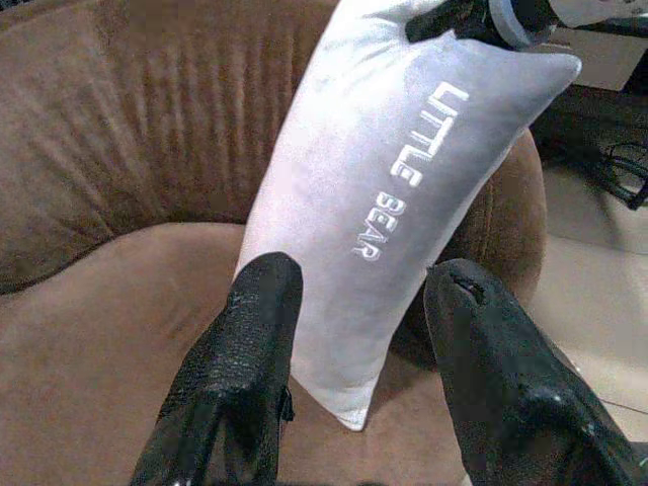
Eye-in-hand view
Relative to the camera, the pillow near <396, 192> sits at a depth of fourteen inches.
The distance separating point <391, 399> and the pillow near <396, 192> is roughly eleven inches.
Between point <367, 268> and point <536, 35>, the distance is nine inches.
The camera sees point <343, 230> at a depth of sixteen inches.
